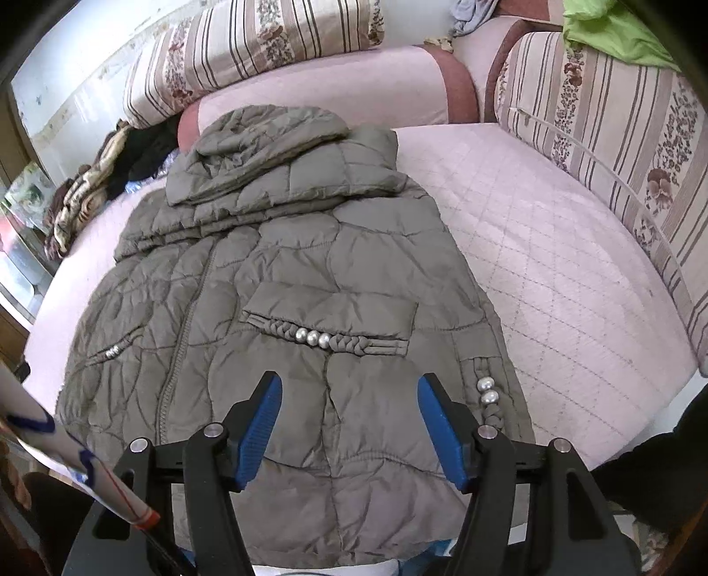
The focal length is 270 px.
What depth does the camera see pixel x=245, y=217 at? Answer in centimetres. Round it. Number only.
32
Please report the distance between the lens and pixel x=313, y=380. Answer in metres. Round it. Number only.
0.18
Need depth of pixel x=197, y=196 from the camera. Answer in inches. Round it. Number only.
12
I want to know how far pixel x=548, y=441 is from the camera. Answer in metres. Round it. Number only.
0.15
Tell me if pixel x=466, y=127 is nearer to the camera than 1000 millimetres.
Yes.
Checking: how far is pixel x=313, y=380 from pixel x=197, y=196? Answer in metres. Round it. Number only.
0.30
